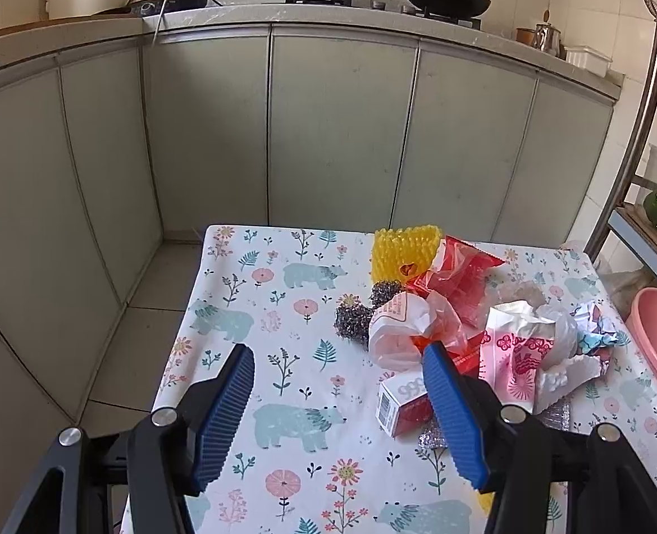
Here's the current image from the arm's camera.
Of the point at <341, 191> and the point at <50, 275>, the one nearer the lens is the point at <50, 275>.
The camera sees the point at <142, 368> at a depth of 76.0 cm.
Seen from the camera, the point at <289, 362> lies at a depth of 27.5 cm.
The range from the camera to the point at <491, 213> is 110.7 cm.
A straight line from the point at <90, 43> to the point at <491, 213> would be 128.2 cm long.
